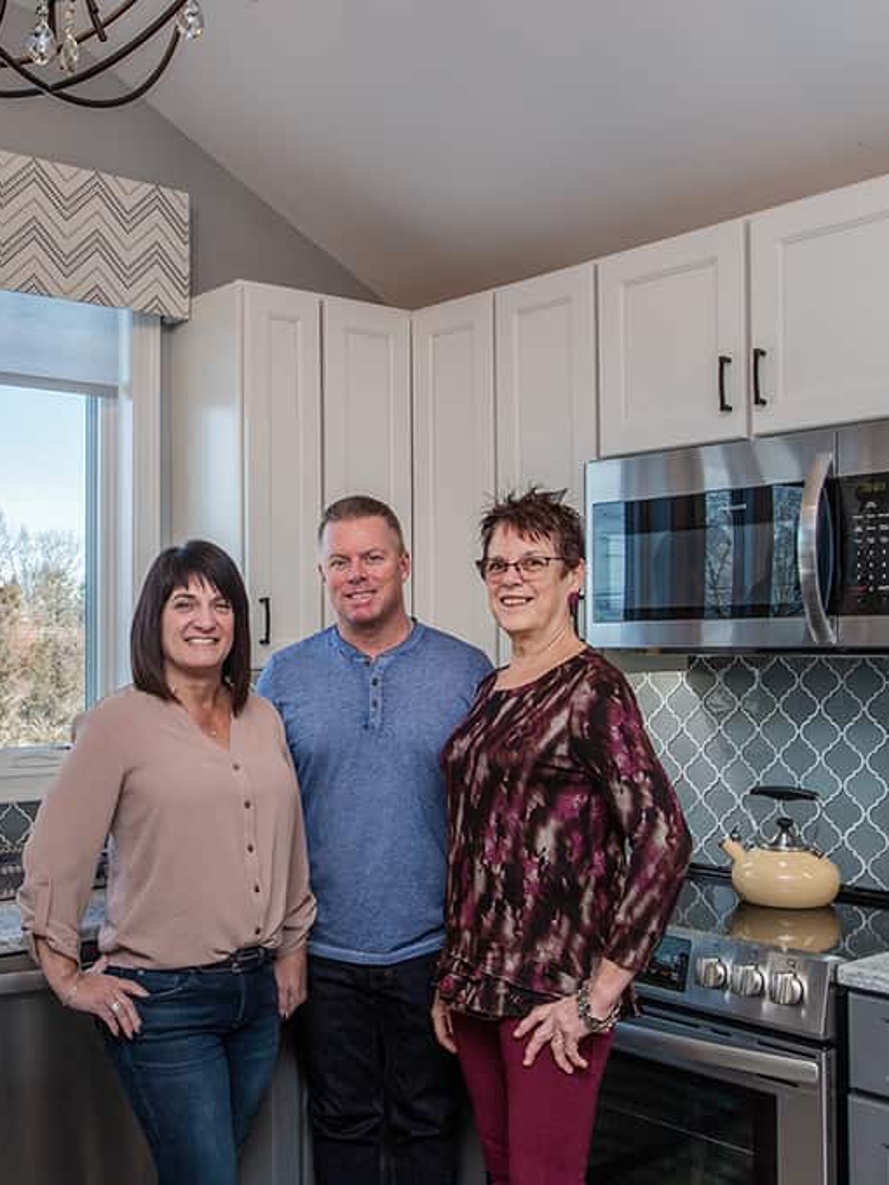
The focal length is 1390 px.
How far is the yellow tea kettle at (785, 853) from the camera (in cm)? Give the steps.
Endpoints: (780, 785), (780, 910)
Real size ≈ 23.5 cm
Size in pixels = 910 - 785 = 125 px
Distance from the camera = focal length * real size / size in pixels = 1390 * 23.5 / 125 = 261.3 cm
